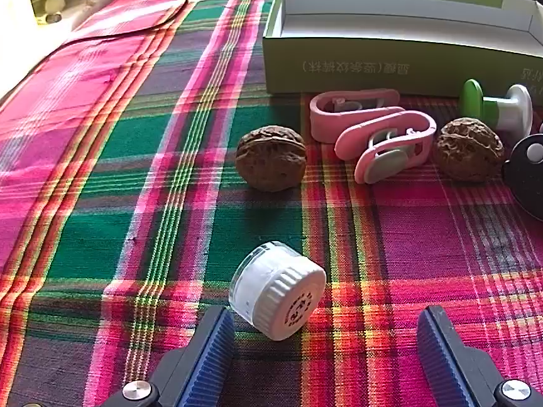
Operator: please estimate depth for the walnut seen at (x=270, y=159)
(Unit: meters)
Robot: approx. 0.15 m
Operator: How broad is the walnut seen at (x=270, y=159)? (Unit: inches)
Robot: approx. 1 in
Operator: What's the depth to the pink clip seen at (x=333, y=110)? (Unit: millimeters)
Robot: approx. 191 mm
